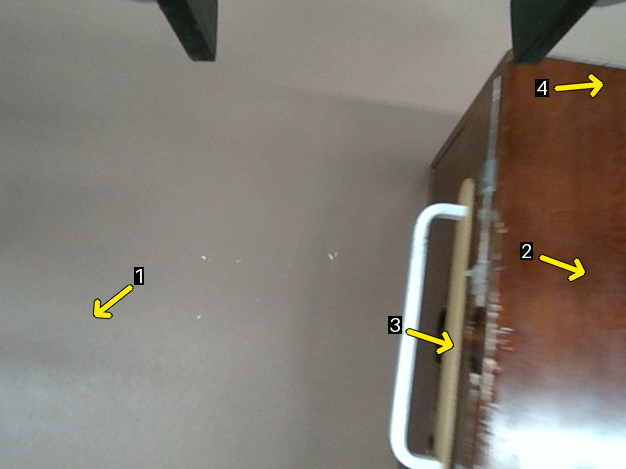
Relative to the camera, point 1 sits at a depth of 47.2 cm.
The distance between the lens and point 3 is 30.0 cm.
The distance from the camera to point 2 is 26.4 cm.
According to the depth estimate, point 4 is 28.7 cm from the camera.
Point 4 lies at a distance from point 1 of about 44.4 cm.
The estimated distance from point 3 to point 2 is 8.6 cm.
